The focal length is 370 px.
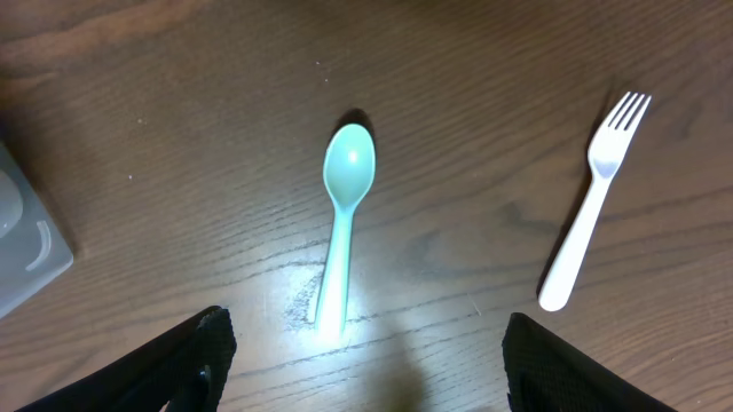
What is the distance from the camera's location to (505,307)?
28.0 cm

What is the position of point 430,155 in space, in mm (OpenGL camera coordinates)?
(44, 33, -246)

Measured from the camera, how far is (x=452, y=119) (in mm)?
240

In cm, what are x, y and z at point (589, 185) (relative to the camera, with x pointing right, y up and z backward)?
(15.6, 1.3, -25.4)

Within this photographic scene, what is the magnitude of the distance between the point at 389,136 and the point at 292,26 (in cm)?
8.9

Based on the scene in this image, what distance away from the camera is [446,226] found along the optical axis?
0.260 meters

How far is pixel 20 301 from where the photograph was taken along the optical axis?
262mm

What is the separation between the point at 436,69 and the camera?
0.231m

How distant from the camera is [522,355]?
0.081 meters

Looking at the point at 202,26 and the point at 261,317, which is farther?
the point at 261,317

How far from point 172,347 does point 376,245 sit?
0.194 metres

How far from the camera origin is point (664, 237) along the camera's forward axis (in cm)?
26.8

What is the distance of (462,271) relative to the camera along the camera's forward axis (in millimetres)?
270

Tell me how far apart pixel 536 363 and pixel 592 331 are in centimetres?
26.7

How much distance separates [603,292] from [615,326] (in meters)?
0.034

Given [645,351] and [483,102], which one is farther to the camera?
[645,351]

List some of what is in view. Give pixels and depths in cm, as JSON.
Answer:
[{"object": "pale green spoon", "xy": [341, 229], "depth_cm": 24.9}, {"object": "white fork", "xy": [590, 212], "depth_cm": 25.4}]
